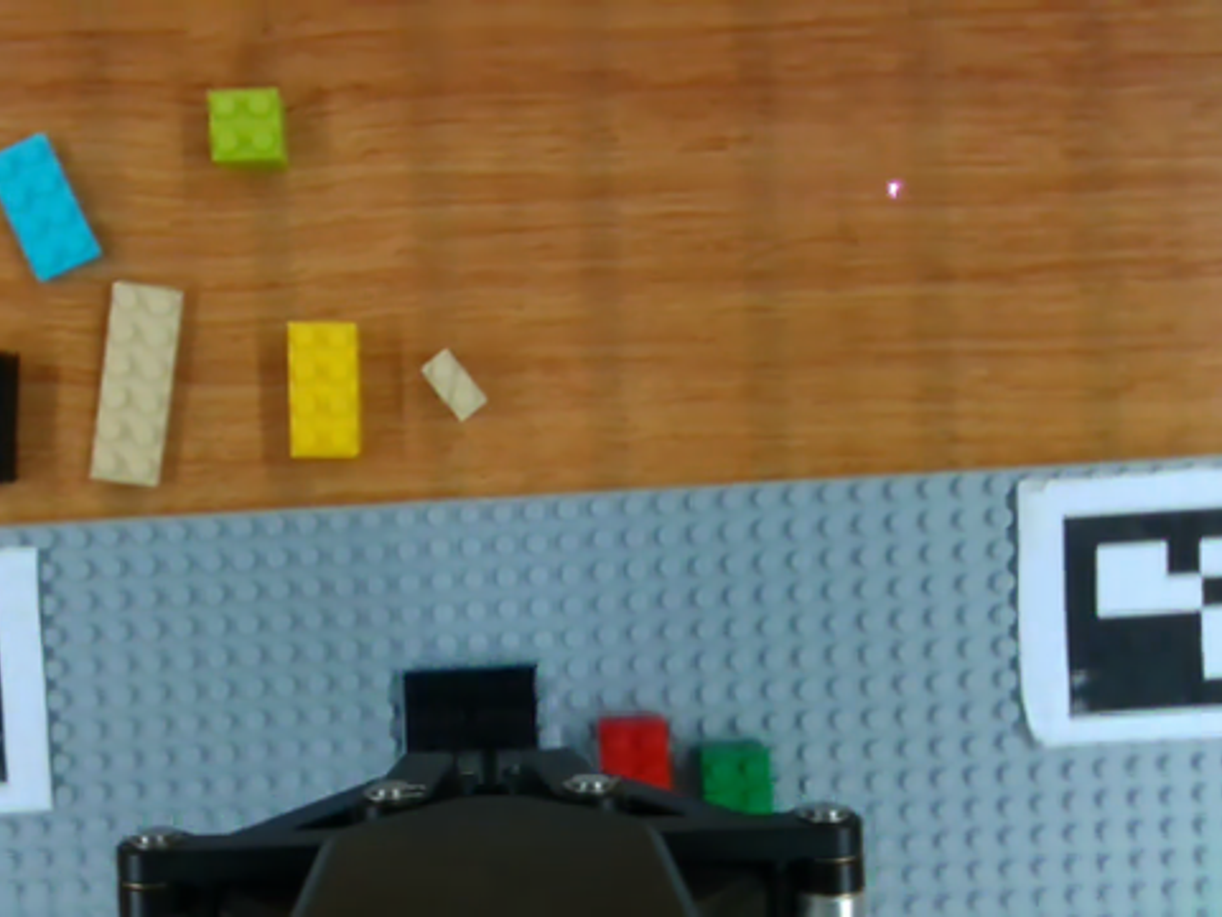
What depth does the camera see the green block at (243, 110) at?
It's about 10.5 in away.
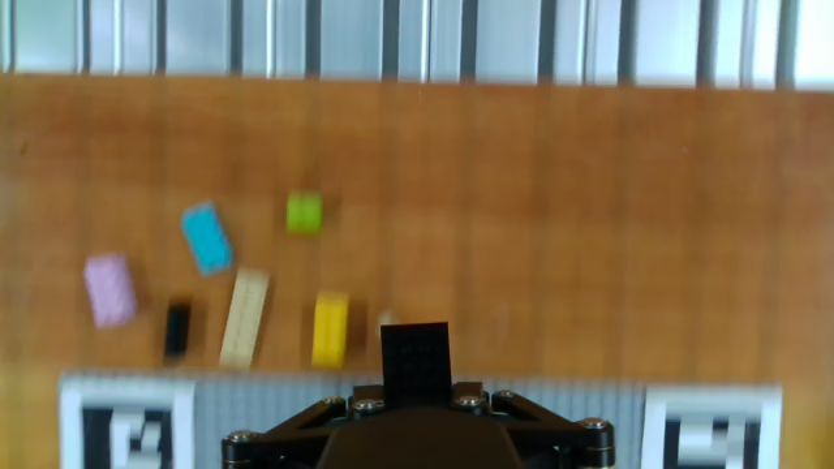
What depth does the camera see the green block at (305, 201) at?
It's about 11.8 in away.
